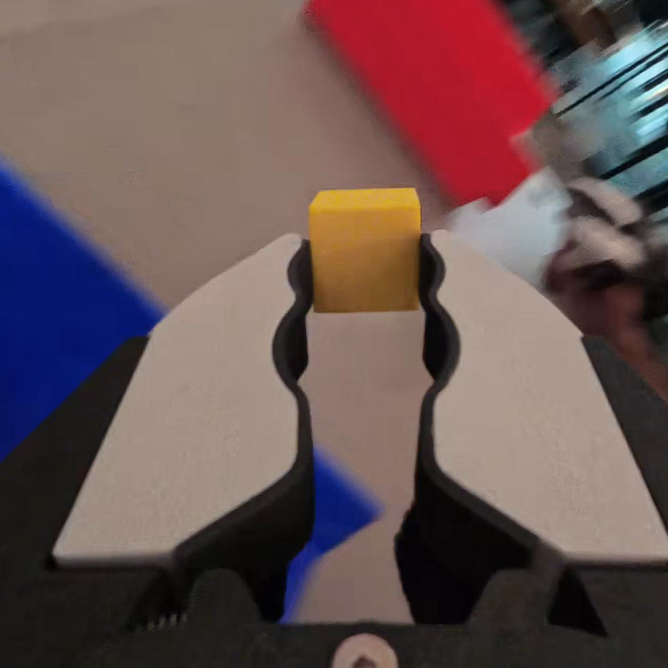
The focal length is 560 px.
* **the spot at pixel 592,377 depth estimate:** 0.08 meters
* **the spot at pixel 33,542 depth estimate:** 0.07 meters
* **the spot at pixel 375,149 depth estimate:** 0.53 meters
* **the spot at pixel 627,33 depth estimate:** 1.61 meters
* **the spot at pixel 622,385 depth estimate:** 0.08 meters
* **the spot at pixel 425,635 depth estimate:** 0.05 meters
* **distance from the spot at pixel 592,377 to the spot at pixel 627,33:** 2.00 meters
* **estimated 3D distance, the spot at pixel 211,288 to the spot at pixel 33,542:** 0.05 meters
